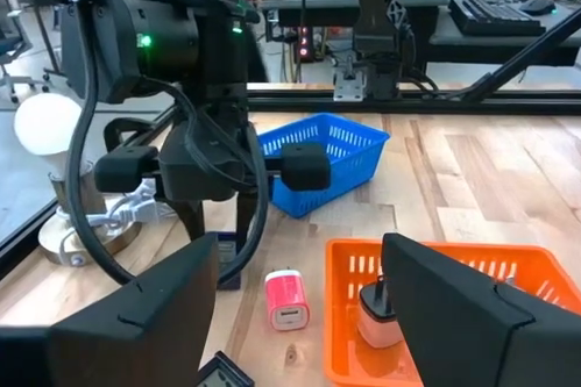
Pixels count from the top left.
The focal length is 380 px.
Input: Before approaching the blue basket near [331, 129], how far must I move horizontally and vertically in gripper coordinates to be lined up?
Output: right 2.7 inches, then down 1.8 inches
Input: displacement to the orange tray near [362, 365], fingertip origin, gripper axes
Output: right 2.1 inches, then down 5.8 inches, then forward 3.9 inches
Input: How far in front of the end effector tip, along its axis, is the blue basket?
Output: 14.9 inches
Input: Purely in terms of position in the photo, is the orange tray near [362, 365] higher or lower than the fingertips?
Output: lower
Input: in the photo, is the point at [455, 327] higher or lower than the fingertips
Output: lower
